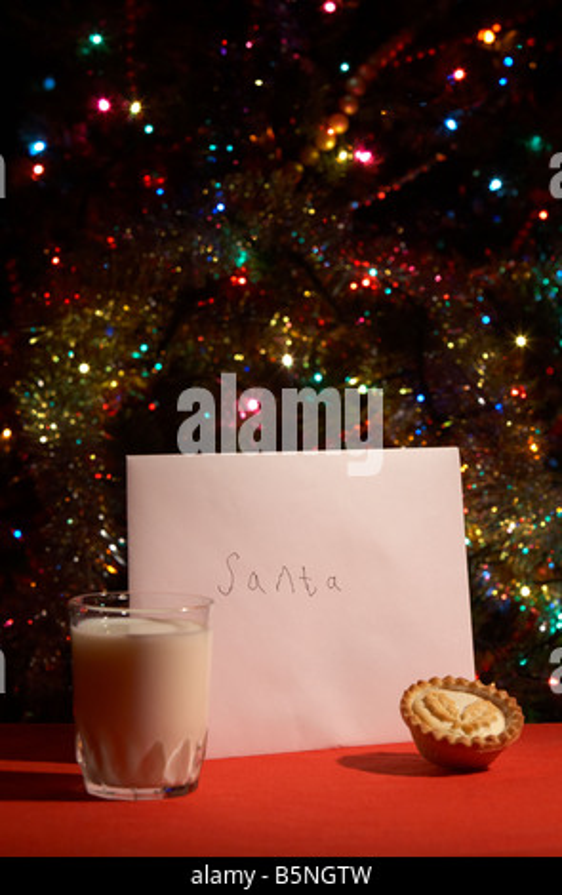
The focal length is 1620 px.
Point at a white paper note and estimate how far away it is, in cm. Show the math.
Location: (311, 585)
Edge pixels: (128, 486), (471, 673)
Size in pixels = √((471 - 128)² + (673 - 486)²) = 391 px
Actual size ≈ 20.6 cm
Depth = focal length × actual size / size in pixels = 1620 × 20.6 / 391 = 85.4 cm
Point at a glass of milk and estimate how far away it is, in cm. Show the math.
Location: (140, 692)
Edge pixels: (140, 595), (141, 798)
Size in pixels = √((141 - 140)² + (798 - 595)²) = 203 px
Actual size ≈ 9.5 cm
Depth = focal length × actual size / size in pixels = 1620 × 9.5 / 203 = 75.8 cm
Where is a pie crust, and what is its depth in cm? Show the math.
Location: (460, 720)
Edge pixels: (401, 709), (521, 732)
Size in pixels = √((521 - 401)² + (732 - 709)²) = 122 px
Actual size ≈ 6.1 cm
Depth = focal length × actual size / size in pixels = 1620 × 6.1 / 122 = 81.0 cm
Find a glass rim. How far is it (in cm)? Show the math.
Location: (145, 608)
Edge pixels: (69, 600), (212, 602)
Size in pixels = √((212 - 69)² + (602 - 600)²) = 143 px
Actual size ≈ 7.2 cm
Depth = focal length × actual size / size in pixels = 1620 × 7.2 / 143 = 81.6 cm
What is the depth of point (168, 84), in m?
0.955
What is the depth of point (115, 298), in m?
0.939
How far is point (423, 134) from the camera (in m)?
0.971
